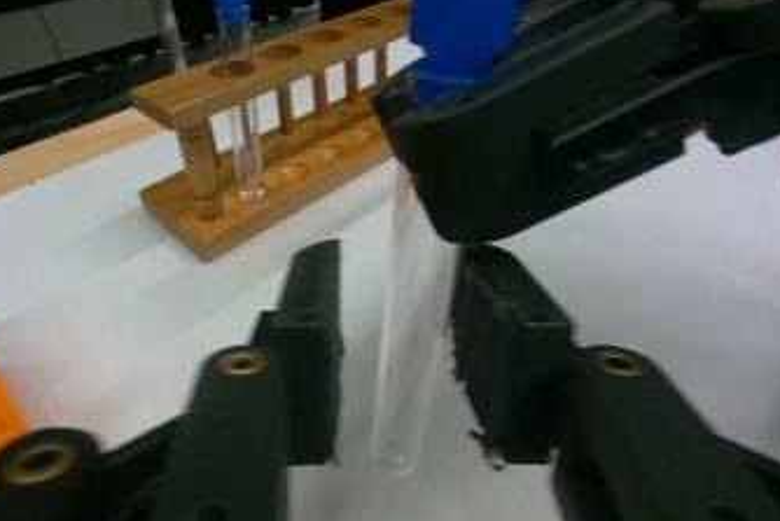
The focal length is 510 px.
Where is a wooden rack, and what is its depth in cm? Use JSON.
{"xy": [325, 146], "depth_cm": 32.9}
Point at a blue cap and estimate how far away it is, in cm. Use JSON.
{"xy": [463, 15], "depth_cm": 8.1}
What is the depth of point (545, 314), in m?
0.076
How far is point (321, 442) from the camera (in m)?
0.084
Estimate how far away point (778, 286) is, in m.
0.250
